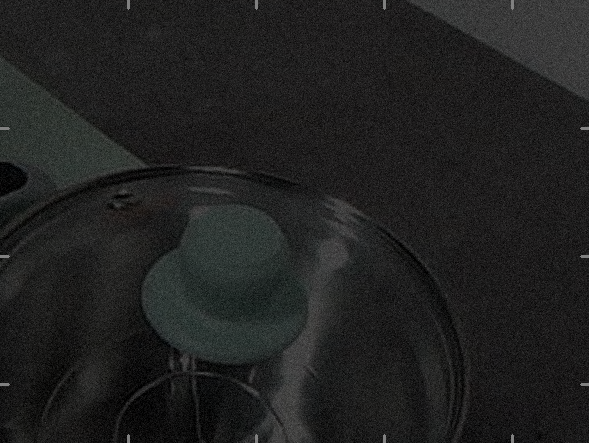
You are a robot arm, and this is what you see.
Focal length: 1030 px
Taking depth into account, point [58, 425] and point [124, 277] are 0.055 m apart.
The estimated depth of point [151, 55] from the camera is 0.686 m.
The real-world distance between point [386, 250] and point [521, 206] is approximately 0.300 m.
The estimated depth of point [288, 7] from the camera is 0.766 m.
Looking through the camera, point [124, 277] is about 0.360 m away.
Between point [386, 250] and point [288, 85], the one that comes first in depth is point [386, 250].
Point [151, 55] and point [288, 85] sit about 0.093 m from each other.
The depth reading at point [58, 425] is 0.349 m.
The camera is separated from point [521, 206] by 0.631 m.
